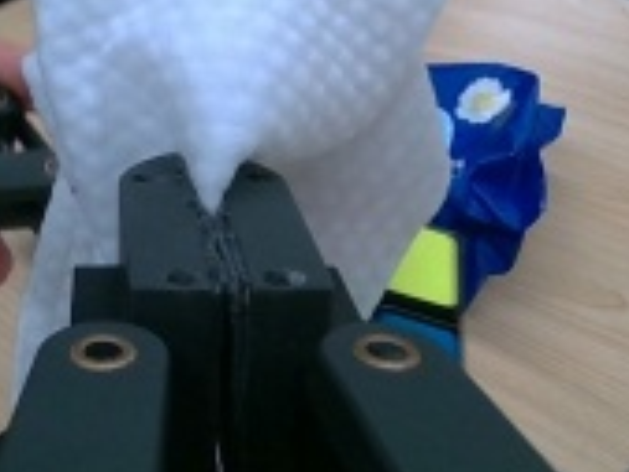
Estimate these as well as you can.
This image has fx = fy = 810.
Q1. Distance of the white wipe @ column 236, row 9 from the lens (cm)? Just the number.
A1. 9.8

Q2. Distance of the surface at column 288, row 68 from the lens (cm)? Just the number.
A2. 10.0

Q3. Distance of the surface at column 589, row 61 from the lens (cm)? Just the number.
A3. 47.1

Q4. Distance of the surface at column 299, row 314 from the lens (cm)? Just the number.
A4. 7.8

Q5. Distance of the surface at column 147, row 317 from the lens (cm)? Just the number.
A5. 7.7

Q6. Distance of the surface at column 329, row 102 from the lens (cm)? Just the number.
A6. 10.7

